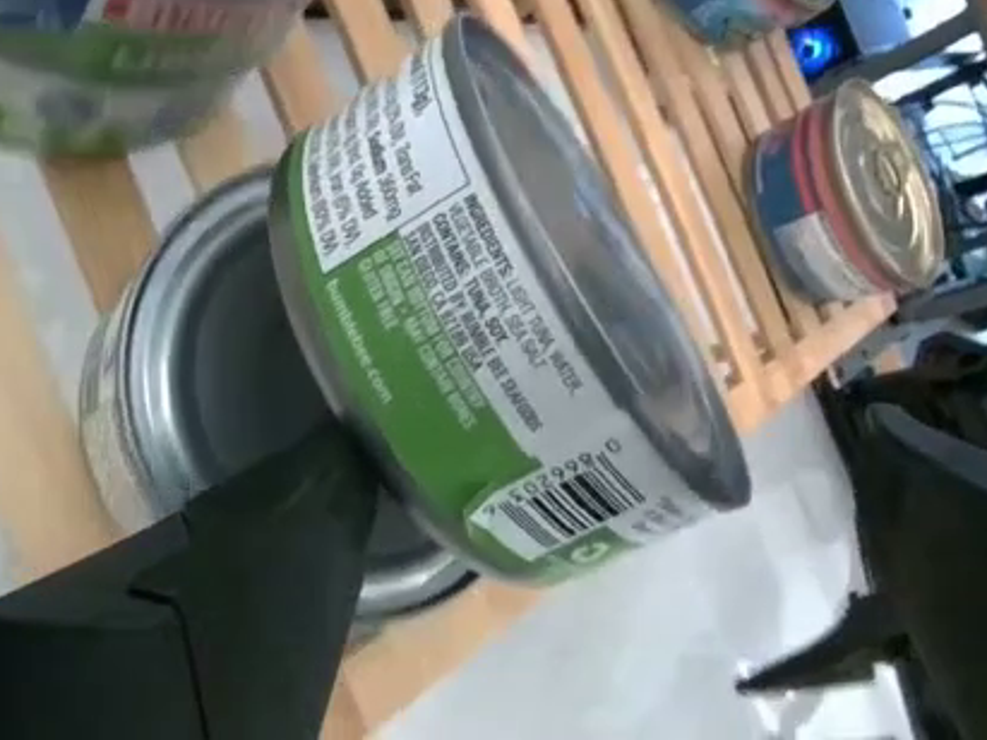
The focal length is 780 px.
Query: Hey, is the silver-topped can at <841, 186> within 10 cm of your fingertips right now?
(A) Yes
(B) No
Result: B
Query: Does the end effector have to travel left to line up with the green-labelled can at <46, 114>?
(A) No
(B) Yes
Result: B
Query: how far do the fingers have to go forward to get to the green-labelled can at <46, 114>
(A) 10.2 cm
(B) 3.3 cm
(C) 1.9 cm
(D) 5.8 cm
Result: B
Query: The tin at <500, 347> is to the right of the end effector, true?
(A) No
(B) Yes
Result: A
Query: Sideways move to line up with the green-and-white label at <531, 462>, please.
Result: 1.1 cm left
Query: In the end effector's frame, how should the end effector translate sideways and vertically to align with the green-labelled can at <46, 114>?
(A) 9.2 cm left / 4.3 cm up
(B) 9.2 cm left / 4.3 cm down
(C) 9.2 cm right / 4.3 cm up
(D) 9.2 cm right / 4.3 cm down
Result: A
